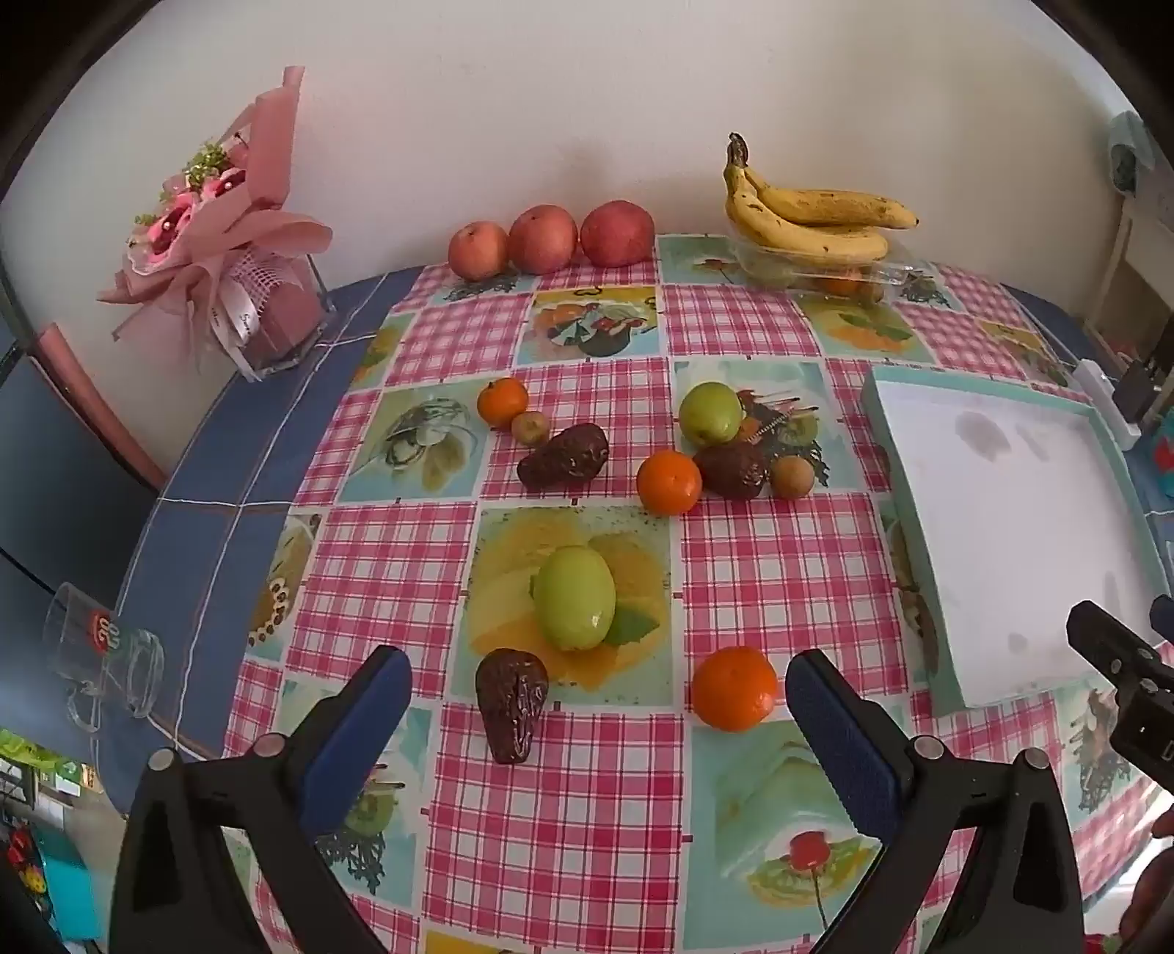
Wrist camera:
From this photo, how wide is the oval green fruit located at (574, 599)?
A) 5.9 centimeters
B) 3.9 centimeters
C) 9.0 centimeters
B)
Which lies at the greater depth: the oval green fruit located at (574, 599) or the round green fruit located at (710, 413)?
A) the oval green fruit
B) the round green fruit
B)
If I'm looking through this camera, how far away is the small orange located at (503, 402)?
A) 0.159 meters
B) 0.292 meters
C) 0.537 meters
B)
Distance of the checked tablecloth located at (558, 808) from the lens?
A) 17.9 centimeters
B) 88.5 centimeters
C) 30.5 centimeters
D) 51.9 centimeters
A)
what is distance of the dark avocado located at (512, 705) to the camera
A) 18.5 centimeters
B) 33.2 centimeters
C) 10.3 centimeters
A)
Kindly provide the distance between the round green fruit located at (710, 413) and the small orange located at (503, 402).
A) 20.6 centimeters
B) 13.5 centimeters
B)
